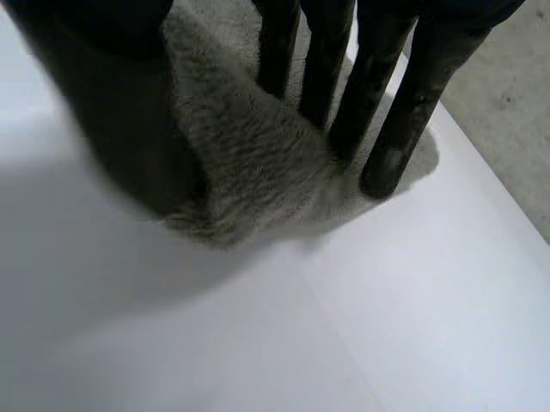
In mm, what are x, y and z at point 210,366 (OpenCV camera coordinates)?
(-20, 53, 110)

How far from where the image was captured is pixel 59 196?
0.366ft

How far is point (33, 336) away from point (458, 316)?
0.233m

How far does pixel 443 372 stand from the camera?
7.10 inches

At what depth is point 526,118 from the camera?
0.519 m

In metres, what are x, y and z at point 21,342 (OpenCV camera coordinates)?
(-0.065, 0.036, 0.087)

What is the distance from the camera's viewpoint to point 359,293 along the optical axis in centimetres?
17.4

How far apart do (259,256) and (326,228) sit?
0.173ft

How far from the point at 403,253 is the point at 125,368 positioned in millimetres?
181

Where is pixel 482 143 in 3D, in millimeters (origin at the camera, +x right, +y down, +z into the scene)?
(353, -100, 563)

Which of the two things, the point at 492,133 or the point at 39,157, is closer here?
the point at 39,157

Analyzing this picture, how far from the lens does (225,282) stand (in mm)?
129

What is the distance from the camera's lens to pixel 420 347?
18.0cm

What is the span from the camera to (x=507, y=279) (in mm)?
321

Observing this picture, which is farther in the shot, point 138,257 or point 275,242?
point 275,242

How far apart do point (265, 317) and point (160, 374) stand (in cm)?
4.5

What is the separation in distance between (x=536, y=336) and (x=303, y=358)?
27.0 cm

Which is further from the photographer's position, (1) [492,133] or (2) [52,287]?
(1) [492,133]

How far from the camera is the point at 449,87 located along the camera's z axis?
1.883ft

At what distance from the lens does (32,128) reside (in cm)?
12.2

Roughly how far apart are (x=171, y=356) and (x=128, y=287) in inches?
1.02

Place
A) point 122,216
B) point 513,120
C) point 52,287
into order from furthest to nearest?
1. point 513,120
2. point 122,216
3. point 52,287

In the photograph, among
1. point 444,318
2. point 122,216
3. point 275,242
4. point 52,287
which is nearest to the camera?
point 52,287
